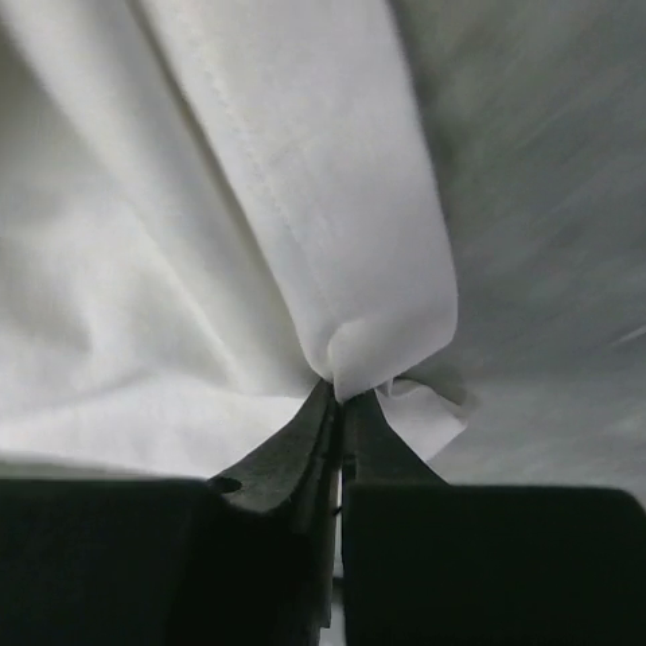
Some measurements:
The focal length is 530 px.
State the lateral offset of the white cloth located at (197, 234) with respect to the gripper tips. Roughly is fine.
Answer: 1in left.
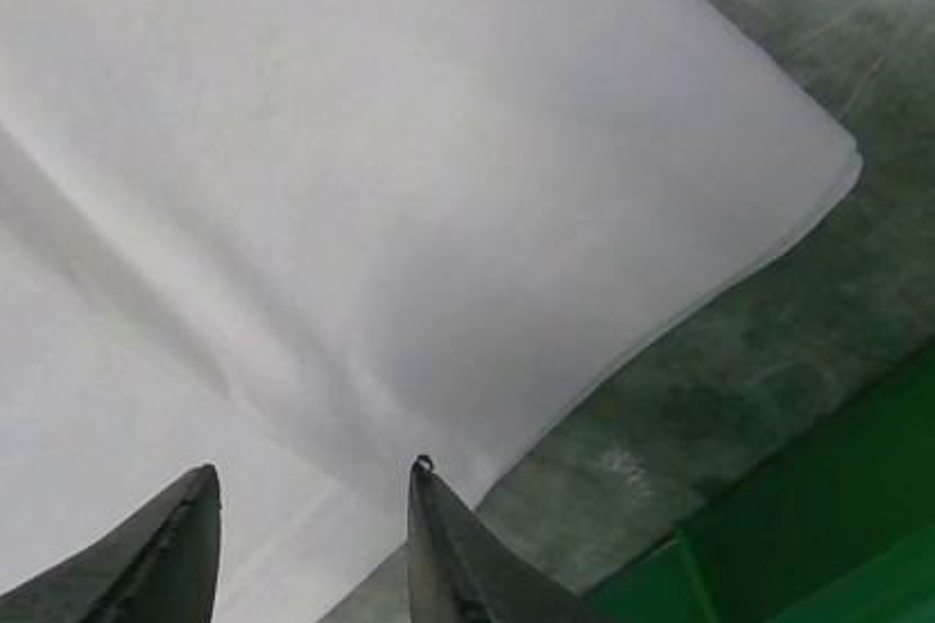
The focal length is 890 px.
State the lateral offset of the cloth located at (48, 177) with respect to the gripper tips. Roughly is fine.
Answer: 2in left.
